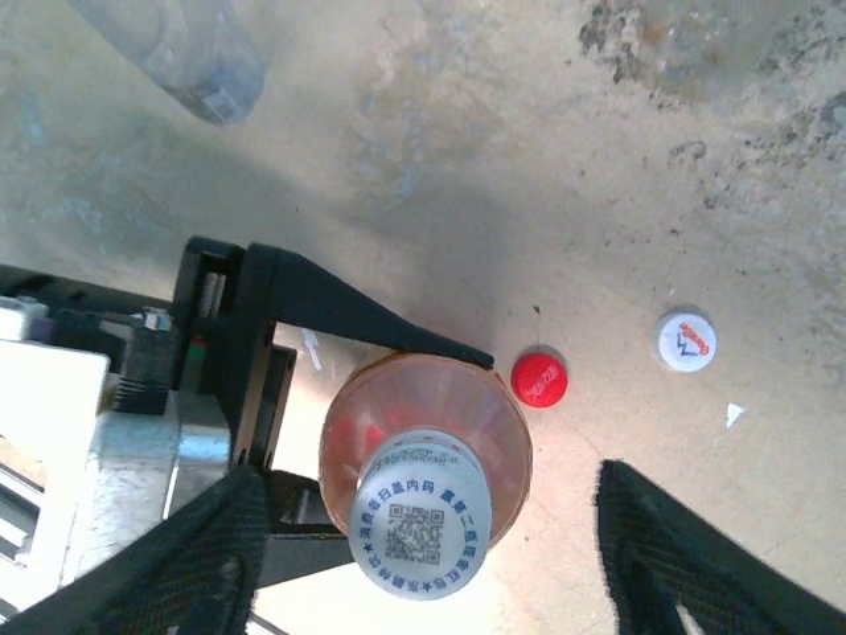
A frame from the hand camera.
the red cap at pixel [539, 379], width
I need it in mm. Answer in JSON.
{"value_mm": 29}

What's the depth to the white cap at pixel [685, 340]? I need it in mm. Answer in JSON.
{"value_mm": 279}

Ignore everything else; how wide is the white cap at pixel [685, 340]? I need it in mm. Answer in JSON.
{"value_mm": 33}

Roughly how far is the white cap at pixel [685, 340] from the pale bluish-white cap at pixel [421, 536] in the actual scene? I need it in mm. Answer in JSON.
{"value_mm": 227}

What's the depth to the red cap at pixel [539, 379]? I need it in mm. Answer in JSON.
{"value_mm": 281}

